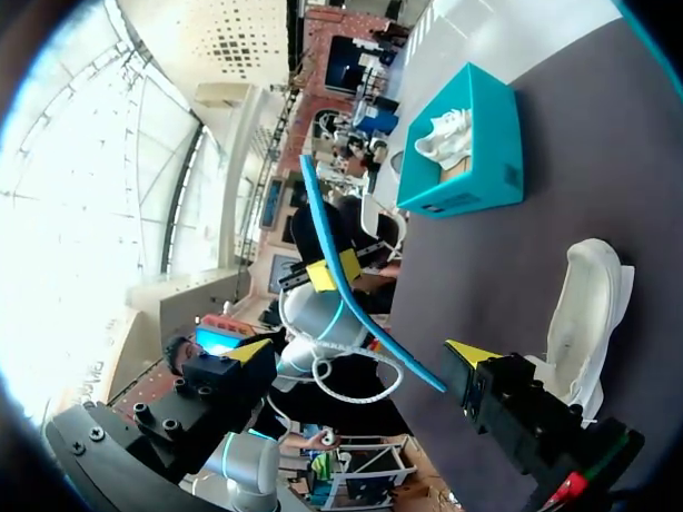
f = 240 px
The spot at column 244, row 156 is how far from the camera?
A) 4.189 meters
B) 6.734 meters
B) 6.734 meters
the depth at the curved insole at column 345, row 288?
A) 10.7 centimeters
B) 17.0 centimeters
B) 17.0 centimeters
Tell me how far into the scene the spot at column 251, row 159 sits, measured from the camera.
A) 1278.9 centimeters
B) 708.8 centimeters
B) 708.8 centimeters
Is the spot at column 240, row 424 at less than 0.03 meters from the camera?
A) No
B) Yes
A) No
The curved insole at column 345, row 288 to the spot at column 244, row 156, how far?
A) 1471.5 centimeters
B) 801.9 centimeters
B) 801.9 centimeters
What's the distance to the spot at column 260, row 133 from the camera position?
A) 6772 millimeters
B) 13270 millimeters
A) 6772 millimeters
